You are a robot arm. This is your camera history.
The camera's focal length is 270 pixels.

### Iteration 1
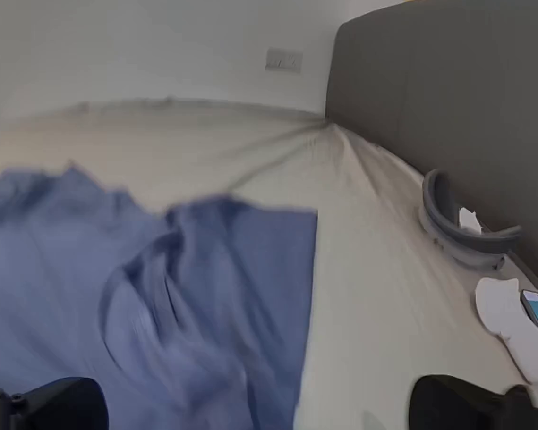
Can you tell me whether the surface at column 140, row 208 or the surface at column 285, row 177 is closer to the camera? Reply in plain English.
Of the surface at column 140, row 208 and the surface at column 285, row 177, the shallower in depth is the surface at column 140, row 208.
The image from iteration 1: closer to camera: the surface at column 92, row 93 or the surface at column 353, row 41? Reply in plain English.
Between the surface at column 92, row 93 and the surface at column 353, row 41, the one more in the foreground is the surface at column 353, row 41.
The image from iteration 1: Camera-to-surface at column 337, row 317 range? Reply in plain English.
The surface at column 337, row 317 appears at a camera distance of 208 millimetres.

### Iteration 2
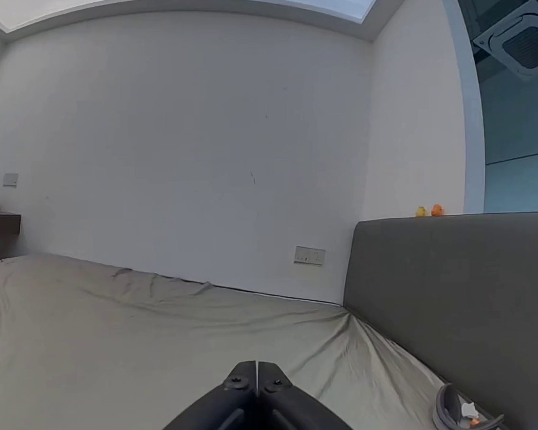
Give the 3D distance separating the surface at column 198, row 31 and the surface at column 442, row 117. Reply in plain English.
The 3D distance between the surface at column 198, row 31 and the surface at column 442, row 117 comes to 1579 millimetres.
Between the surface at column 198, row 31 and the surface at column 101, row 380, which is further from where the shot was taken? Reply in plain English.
In this photo, of the surface at column 101, row 380 and the surface at column 198, row 31, the more distant one is the surface at column 198, row 31.
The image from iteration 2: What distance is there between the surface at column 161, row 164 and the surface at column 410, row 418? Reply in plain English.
Straight-line distance, the surface at column 161, row 164 to the surface at column 410, row 418: 1591 millimetres.
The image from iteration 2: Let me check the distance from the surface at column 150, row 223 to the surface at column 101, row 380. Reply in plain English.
Between the surface at column 150, row 223 and the surface at column 101, row 380, the distance is 1137 millimetres.
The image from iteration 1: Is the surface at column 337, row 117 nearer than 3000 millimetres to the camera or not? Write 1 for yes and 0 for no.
1
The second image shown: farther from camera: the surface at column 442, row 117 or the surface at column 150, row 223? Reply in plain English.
Seen from the camera, of the surface at column 442, row 117 and the surface at column 150, row 223 the further one is the surface at column 150, row 223.
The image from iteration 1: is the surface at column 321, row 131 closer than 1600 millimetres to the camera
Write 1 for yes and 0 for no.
1
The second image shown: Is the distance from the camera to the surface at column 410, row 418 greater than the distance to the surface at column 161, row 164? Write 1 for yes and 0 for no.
0
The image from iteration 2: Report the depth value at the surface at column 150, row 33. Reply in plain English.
The surface at column 150, row 33 appears at a camera distance of 1521 millimetres.
